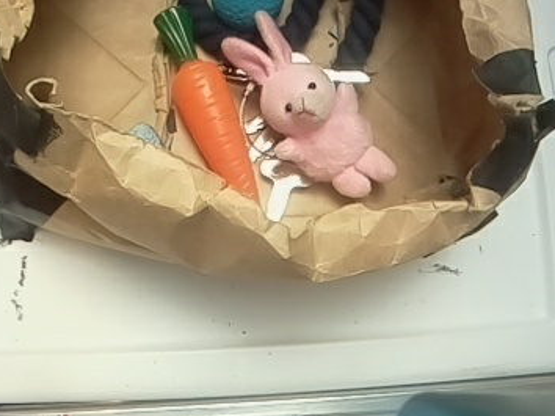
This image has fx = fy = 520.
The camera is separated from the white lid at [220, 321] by 27.1 centimeters.
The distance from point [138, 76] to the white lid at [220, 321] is 14.4 centimeters.
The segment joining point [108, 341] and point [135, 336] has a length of 1.4 centimeters.
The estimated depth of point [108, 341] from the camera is 25.9 centimeters.
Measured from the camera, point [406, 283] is 29.3 centimeters away.
